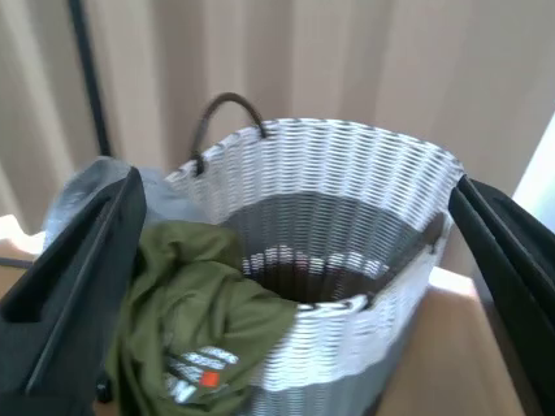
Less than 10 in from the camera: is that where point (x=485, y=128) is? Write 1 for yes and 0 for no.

0

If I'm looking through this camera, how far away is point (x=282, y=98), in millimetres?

825 mm

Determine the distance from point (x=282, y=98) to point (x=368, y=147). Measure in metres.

0.211 m

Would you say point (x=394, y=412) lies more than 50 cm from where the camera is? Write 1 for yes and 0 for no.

1

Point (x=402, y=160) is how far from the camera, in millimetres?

684 mm

